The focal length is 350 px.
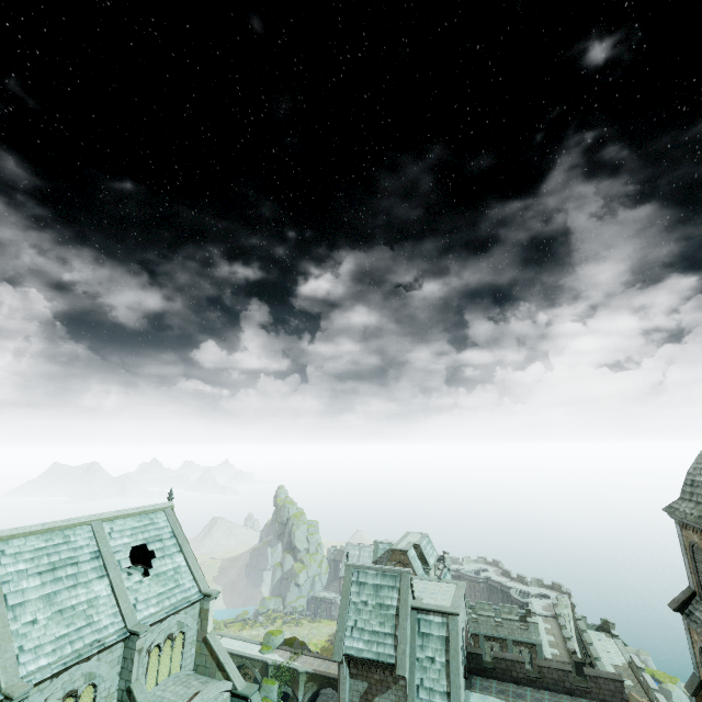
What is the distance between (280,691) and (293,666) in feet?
11.9

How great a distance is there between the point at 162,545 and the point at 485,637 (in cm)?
4097

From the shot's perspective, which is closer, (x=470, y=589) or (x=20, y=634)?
(x=20, y=634)

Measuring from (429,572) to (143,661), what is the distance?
36774 mm

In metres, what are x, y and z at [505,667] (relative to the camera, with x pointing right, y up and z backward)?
(12.22, -25.09, -27.83)

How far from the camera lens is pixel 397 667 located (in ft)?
79.4

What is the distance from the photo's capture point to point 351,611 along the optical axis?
89.9ft

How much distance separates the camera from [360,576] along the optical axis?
1128 inches

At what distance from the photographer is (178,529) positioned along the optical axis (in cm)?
2839

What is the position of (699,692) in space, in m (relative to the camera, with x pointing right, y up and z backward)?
(22.56, -22.13, -22.73)

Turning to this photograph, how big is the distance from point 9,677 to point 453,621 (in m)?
25.6

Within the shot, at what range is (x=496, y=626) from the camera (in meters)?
43.2

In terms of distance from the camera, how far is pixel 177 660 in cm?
2542

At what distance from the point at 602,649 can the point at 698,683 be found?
20.5 meters

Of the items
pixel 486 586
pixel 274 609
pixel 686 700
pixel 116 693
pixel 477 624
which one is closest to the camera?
pixel 116 693

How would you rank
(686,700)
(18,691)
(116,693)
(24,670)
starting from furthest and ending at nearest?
(686,700)
(116,693)
(24,670)
(18,691)

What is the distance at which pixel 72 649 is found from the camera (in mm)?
18219

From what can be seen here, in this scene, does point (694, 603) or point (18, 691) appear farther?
point (694, 603)

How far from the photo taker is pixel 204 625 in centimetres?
2516

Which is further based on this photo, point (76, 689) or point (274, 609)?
point (274, 609)

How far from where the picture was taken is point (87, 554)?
22.2 m

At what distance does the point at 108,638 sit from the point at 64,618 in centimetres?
261

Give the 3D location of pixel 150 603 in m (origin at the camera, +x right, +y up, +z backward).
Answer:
(-12.97, -16.39, -22.75)
